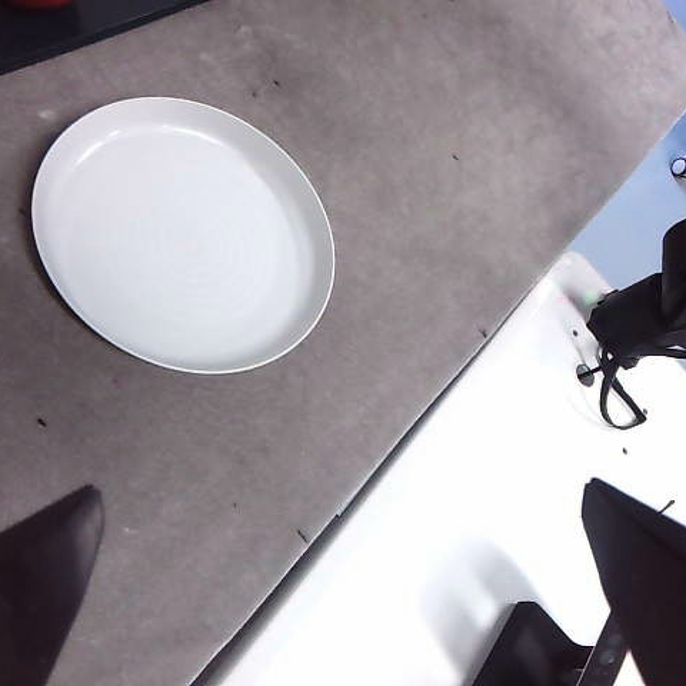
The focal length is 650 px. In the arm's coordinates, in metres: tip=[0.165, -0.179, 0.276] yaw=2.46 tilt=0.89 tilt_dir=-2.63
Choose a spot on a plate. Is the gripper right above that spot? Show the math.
Plate: at (183, 232)
Going straight down, the gripper lands at: (138, 603)
Gap right in the image ~ -0.004 m
Gap up in the image ~ 0.219 m
Image right, in the arm's axes = (cos(yaw), sin(yaw)) = (cos(2.46), sin(2.46)) = (-0.777, 0.630)
Image up, in the arm's axes = (-sin(yaw), cos(yaw)) = (-0.630, -0.777)
Move = gap right * image right + gap up * image up = -0.004 * (-0.777, 0.630) + 0.219 * (-0.630, -0.777) = (-0.135, -0.173) m
New position = tip + move = (0.165, -0.179) + (-0.135, -0.173) = (0.030, -0.352) m
Distance to move = sqrt((-0.135)**2 + (-0.173)**2) = 0.219 m
Lined up (within 0.02 m)? 0.219 >= 0.02, so no
